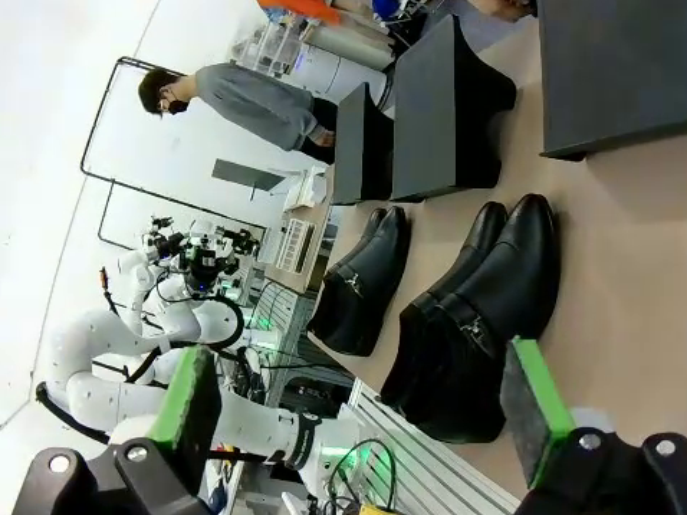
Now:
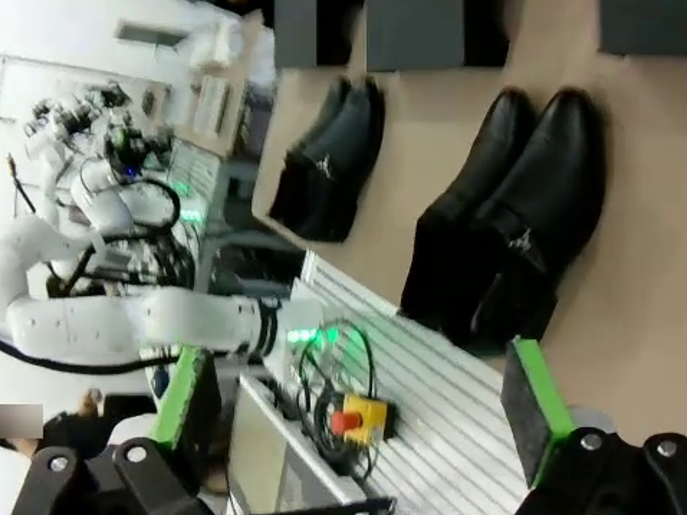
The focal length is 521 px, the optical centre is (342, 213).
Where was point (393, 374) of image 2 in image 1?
[410, 489]
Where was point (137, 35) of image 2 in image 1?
[235, 177]
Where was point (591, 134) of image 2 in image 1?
[548, 233]
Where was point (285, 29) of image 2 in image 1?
[341, 165]
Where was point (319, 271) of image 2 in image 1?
[363, 396]
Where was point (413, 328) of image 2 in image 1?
[432, 444]
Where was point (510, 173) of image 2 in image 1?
[476, 273]
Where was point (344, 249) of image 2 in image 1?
[367, 362]
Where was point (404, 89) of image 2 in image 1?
[427, 216]
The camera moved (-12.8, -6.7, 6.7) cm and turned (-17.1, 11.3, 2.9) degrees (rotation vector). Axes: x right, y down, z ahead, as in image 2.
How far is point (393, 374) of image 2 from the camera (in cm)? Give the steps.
Match in image 1: (410, 489)
Lens distortion: too large to triangulate
Estimated depth ≈ 88.8 cm
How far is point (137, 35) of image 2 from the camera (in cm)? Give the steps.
Match in image 1: (235, 177)
Lens distortion: too large to triangulate
Estimated depth ≈ 221.1 cm
